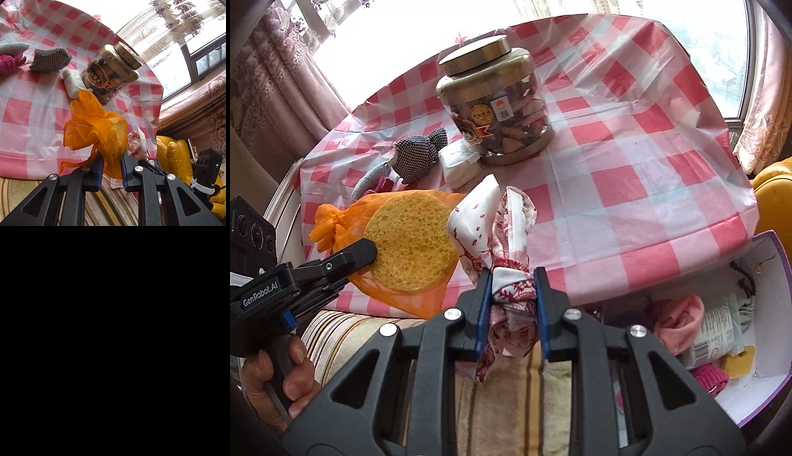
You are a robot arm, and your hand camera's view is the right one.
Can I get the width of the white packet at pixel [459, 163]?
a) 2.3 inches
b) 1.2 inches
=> a
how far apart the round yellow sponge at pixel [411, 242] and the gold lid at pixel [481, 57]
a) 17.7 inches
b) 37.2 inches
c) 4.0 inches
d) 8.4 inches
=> d
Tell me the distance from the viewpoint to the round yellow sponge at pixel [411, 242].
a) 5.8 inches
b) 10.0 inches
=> a
